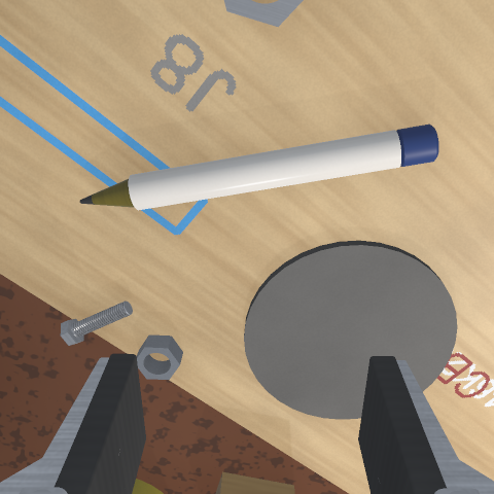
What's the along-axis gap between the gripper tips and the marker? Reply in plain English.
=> Something like 6.8 cm.
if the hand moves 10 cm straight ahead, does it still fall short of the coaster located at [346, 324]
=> no
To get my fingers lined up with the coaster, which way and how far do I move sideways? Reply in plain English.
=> From here, 3.6 cm to the right.
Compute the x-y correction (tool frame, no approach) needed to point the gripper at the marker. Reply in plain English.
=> Roughly 0.6 cm to the right and 3.3 cm up.
